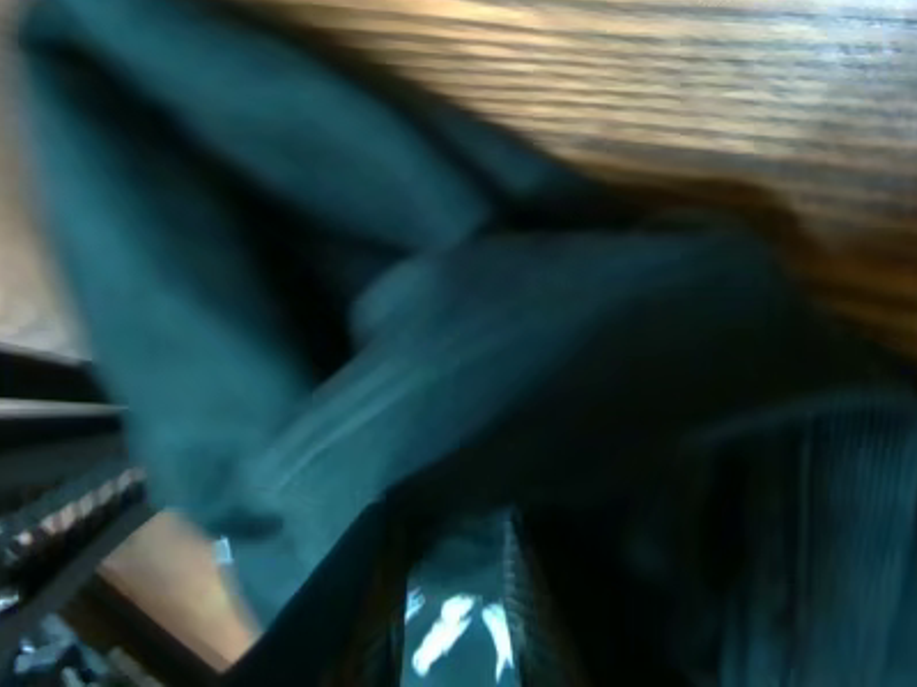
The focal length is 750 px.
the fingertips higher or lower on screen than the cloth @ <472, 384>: Lower.
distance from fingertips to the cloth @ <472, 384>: 2.1 cm.
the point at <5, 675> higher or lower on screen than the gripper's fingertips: Lower.
